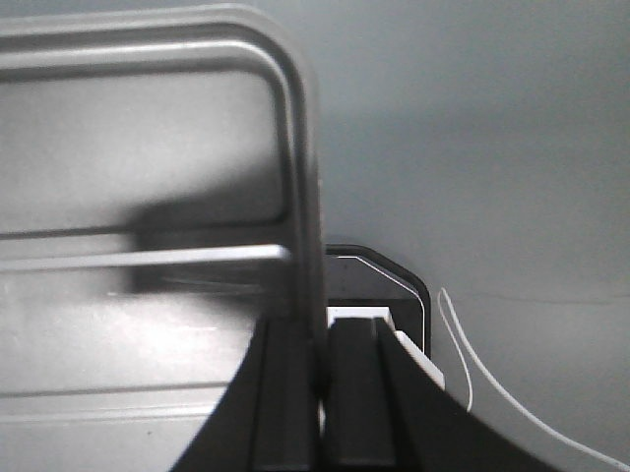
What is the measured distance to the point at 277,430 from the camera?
0.254 feet

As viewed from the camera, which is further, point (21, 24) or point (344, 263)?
point (344, 263)

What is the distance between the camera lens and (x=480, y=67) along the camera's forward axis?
0.921 meters

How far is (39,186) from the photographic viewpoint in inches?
5.19

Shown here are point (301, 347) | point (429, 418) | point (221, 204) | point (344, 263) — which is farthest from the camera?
point (344, 263)

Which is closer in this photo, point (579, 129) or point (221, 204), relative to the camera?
point (221, 204)

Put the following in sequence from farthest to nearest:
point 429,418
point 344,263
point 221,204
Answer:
point 344,263, point 221,204, point 429,418

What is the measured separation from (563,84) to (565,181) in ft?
0.623

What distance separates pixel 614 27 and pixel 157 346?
108.0 cm

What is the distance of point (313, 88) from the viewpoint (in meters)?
0.123

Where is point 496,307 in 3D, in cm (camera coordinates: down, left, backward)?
(18.2, -37.7, -100.4)

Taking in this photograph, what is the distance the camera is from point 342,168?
970 mm

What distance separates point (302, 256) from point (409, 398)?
57 millimetres

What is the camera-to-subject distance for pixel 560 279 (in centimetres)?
100.7

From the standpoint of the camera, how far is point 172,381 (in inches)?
5.86

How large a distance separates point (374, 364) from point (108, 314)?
0.272 feet

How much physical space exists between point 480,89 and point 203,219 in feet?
2.954

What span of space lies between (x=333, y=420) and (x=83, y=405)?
10.2 centimetres

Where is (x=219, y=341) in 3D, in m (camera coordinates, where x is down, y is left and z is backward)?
(0.037, 0.029, -0.146)

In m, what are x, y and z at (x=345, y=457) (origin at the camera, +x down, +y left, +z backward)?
(0.038, -0.005, -0.077)

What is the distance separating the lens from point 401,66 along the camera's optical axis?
0.920 m

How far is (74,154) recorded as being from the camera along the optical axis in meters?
0.130
